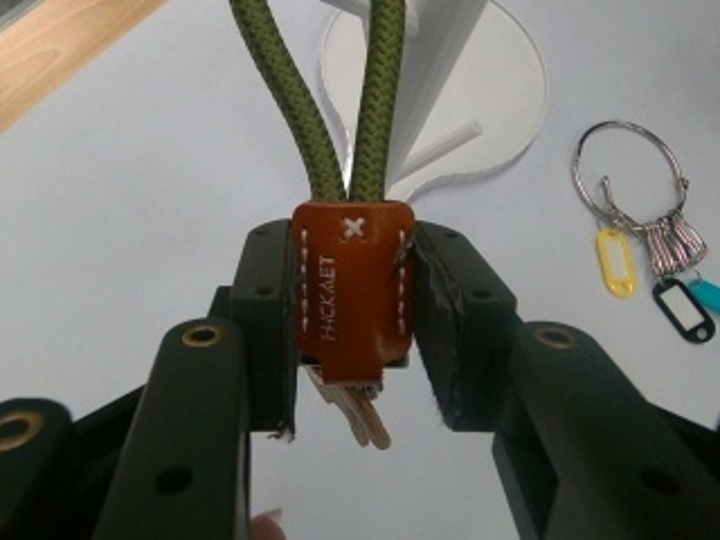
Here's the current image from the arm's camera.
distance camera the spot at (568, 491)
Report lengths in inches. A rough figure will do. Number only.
2
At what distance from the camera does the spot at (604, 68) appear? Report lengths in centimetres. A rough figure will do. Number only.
40
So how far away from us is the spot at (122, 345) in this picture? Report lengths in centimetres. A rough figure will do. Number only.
28
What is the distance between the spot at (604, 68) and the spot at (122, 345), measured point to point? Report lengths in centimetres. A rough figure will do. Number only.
41
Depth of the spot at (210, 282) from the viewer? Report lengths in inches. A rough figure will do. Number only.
12
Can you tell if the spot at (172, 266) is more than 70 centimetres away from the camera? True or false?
False.
